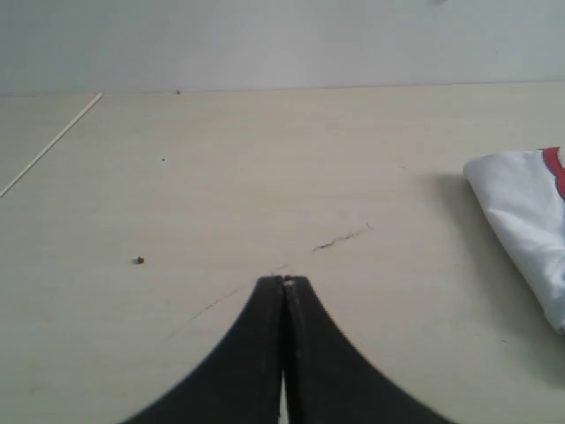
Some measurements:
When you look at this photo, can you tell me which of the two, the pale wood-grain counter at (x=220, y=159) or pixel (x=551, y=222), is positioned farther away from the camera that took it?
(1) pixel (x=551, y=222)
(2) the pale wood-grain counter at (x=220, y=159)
2
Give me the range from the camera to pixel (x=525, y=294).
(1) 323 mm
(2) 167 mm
1
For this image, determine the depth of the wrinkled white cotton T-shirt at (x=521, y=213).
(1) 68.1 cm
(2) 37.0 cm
2
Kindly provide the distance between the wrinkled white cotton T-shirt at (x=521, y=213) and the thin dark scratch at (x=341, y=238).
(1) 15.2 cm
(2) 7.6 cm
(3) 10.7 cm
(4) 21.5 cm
1
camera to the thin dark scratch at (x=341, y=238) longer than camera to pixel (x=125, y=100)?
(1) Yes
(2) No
2
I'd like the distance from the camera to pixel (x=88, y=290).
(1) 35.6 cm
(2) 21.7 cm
1
